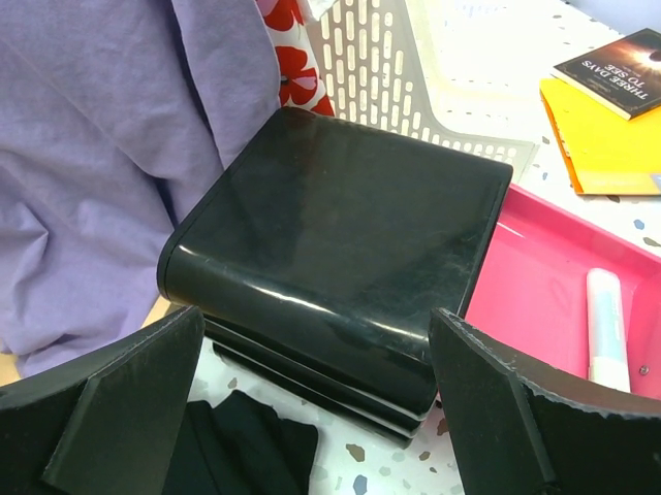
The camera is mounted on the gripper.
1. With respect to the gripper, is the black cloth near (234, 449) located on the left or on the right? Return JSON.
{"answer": "left"}
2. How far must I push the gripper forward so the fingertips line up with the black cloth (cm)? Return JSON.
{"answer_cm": 1.0}
